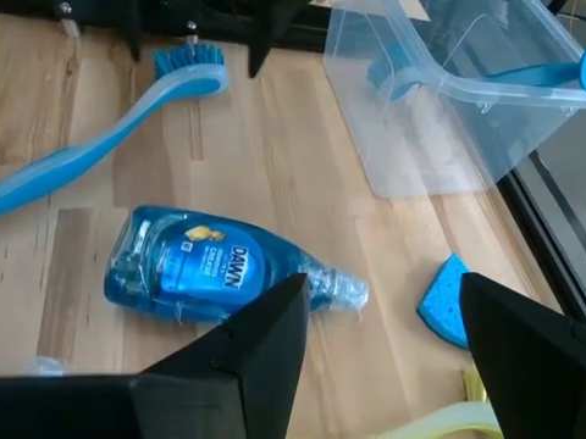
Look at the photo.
Input: If your gaze crosses the photo side to side and lands on the soap bottle located at column 197, row 261 earlier than the blue sponge, which edge is it heading toward, left or right? Answer in JSON.
Output: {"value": "right"}
Input: Suppose the blue sponge is pushed on its left side, camera view. Does it slide toward the soap bottle located at column 197, row 261? Answer in JSON.
Output: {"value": "no"}
